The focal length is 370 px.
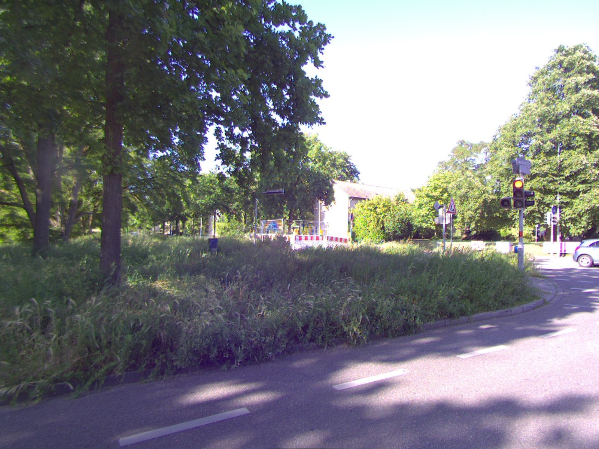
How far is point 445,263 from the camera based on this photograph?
25.7 feet

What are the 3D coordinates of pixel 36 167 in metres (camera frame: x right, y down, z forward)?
(-8.46, -1.76, 12.06)

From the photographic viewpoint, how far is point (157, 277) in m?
6.90

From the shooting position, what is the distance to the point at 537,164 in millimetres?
28251

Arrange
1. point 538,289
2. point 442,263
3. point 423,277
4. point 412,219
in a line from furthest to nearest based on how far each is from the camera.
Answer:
point 412,219 > point 538,289 > point 442,263 > point 423,277

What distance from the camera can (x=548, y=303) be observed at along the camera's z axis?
26.5 feet

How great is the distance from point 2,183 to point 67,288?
53.8ft

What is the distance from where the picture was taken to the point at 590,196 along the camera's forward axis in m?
25.1

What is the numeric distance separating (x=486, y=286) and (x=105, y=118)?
7.50 m

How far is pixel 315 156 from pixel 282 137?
26.3 meters

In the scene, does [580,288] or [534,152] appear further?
[534,152]

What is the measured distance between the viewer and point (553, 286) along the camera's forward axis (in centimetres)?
1092

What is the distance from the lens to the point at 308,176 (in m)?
33.6

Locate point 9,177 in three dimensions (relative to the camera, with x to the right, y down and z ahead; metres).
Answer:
(-14.06, -2.21, 18.18)

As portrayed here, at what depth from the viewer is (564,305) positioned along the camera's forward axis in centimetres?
778

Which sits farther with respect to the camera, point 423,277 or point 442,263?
point 442,263

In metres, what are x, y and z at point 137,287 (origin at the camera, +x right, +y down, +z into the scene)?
(-2.59, 0.98, 5.96)

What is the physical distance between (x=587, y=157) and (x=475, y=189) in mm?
7833

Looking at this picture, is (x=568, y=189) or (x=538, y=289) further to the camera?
(x=568, y=189)

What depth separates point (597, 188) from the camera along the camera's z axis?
82.2 ft

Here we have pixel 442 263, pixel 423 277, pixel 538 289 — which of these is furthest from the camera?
pixel 538 289

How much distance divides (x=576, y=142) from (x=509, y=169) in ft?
75.2

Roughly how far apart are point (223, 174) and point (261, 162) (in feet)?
3.43
